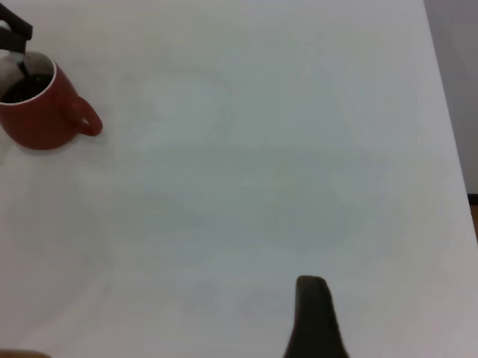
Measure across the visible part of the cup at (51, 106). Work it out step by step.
Actual size ≈ 10.5 cm
Endpoints: (51, 59), (51, 148)
Size in the image = 148 - 59 = 89 px
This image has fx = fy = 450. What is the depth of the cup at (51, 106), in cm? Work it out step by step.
Depth = focal length * actual size / size in the image = 450 * 10.5 / 89 = 53.1 cm
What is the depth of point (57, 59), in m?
0.626
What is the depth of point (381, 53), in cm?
64.1
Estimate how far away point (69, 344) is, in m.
0.448
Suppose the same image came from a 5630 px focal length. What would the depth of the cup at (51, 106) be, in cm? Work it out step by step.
Depth = focal length * actual size / size in the image = 5630 * 10.5 / 89 = 664.2 cm
